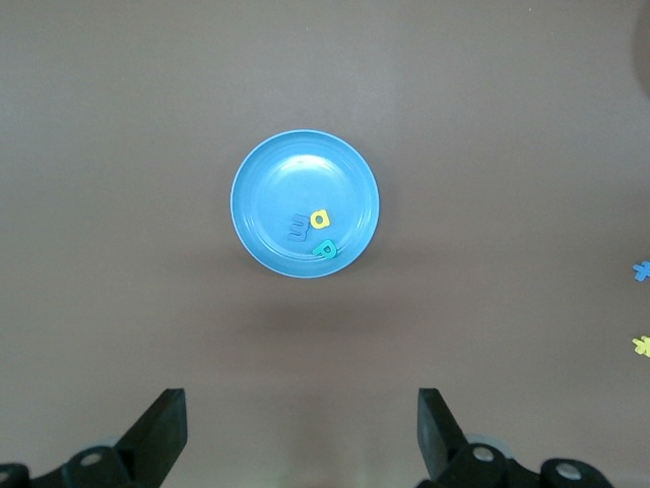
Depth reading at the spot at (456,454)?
11.0 cm.
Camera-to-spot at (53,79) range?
50.9 cm.
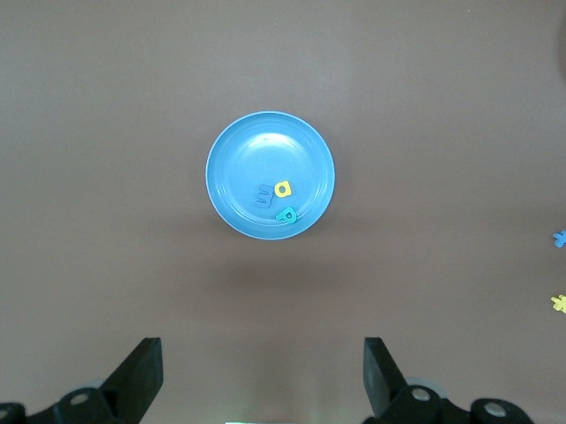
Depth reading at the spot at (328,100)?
52.5 cm.
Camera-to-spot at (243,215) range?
55.1 cm.
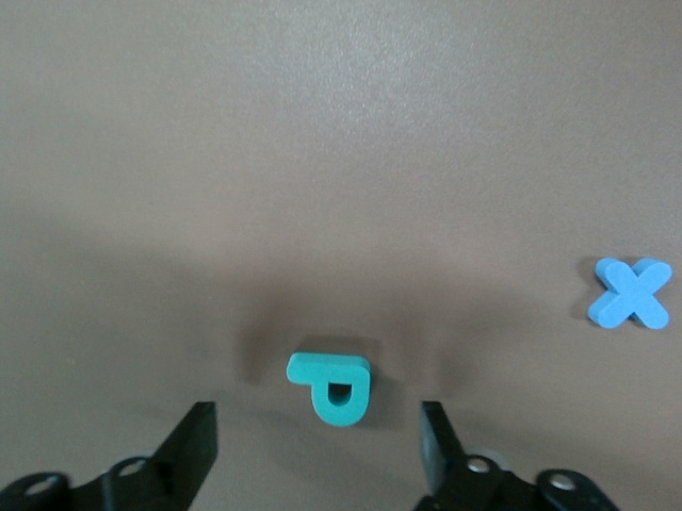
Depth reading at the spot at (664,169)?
14.1 cm.
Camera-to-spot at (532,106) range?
13.9 cm.
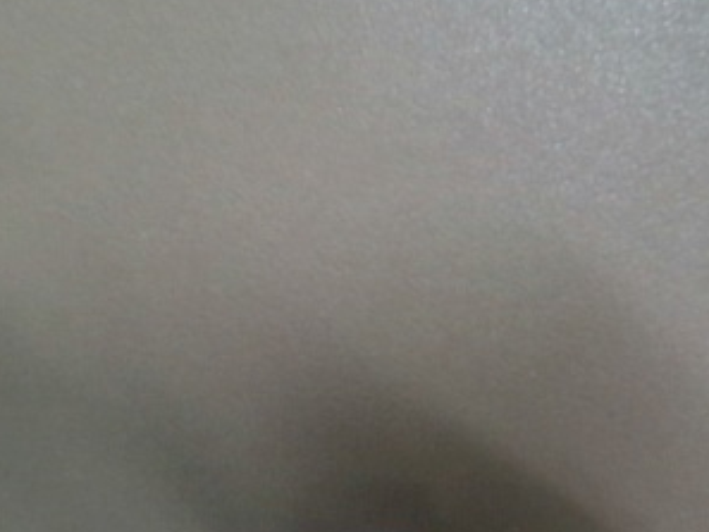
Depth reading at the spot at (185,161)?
14.6 cm.
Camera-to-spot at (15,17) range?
14.9 cm.
